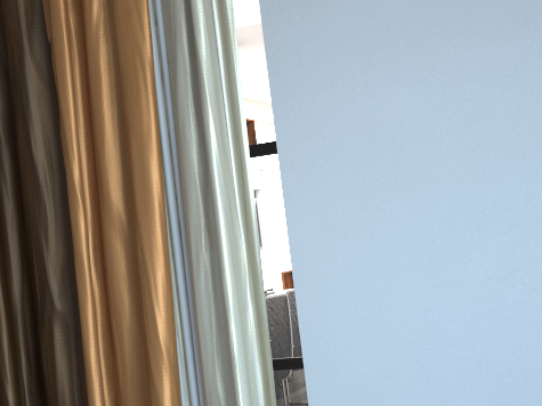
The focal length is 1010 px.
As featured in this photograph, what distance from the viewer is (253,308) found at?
6.98ft

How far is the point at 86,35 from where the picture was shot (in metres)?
2.22

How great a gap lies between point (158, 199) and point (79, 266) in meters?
0.23

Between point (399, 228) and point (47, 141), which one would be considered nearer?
point (399, 228)

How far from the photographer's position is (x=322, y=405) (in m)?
2.13

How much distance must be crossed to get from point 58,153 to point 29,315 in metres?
0.38

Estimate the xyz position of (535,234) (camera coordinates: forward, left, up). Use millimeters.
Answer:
(1962, -514, -61)

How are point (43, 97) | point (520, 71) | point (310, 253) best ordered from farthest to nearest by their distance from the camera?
1. point (43, 97)
2. point (310, 253)
3. point (520, 71)

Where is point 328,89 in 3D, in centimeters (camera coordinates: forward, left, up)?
(212, -12, 24)

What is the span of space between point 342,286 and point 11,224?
78 centimetres

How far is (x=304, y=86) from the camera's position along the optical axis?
2.14 m

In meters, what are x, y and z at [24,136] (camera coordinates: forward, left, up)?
(2.26, 0.55, 0.15)

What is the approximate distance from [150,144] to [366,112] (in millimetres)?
461

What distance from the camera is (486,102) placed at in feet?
6.54

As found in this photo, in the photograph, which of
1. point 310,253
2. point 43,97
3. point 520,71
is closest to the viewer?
point 520,71

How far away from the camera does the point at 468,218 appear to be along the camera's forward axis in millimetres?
2011

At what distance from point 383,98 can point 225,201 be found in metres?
0.39

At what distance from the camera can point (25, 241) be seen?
2.31m

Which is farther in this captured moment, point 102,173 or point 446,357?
point 102,173

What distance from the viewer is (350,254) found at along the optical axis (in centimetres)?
210

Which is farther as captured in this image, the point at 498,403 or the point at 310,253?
the point at 310,253

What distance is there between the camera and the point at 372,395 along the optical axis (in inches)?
82.2

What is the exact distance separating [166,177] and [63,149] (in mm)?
258
